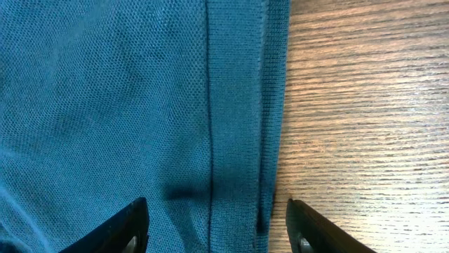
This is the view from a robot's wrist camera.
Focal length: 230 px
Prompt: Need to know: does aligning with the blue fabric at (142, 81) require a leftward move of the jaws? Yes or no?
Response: yes

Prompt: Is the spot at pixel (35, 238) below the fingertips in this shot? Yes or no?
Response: yes

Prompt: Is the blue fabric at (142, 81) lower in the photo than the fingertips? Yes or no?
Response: no

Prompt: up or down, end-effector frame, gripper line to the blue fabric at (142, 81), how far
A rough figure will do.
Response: up: 50 mm

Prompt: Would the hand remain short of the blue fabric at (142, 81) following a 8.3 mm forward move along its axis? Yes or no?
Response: yes

